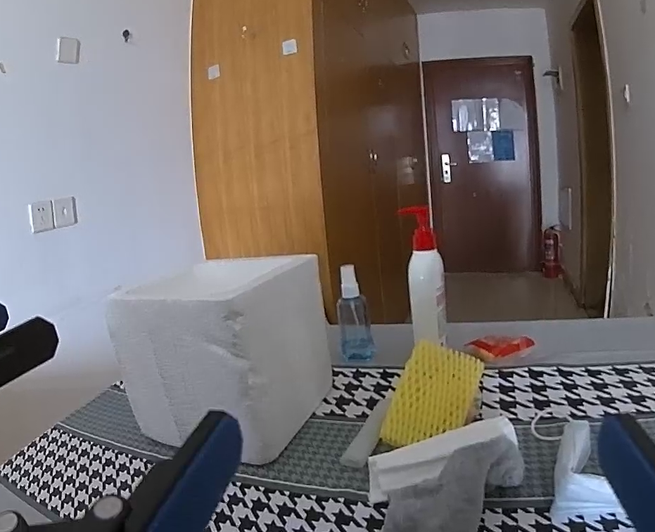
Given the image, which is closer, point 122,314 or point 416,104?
point 122,314

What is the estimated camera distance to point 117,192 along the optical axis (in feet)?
4.593

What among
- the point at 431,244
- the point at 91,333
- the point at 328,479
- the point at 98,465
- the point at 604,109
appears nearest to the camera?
the point at 328,479

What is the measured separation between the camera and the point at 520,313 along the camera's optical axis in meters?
2.714

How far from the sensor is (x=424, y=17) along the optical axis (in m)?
3.577

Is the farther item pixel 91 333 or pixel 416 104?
pixel 416 104

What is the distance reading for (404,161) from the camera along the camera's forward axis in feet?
9.764

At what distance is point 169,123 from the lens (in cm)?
163.0

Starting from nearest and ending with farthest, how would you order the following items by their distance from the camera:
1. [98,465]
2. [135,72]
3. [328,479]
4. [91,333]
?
[328,479]
[98,465]
[91,333]
[135,72]

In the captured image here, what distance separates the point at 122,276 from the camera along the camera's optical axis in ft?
4.654

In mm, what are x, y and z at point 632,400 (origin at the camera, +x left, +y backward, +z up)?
(-312, -350, -141)

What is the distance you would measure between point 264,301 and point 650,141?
162.0 cm

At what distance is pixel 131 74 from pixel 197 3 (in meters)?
0.539

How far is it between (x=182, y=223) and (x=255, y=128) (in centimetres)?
48.2

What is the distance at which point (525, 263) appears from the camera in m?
3.723

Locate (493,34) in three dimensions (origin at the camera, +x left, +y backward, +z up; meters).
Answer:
(-1.423, -3.384, 2.193)

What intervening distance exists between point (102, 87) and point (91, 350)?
0.880 metres

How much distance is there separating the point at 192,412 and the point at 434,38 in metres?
4.086

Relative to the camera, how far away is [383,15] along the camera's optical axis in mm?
2455

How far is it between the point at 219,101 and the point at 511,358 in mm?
1614

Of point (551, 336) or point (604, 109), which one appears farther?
point (604, 109)

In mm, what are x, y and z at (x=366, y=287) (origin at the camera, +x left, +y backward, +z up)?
(-188, -2100, -103)

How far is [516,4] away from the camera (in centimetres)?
316.3
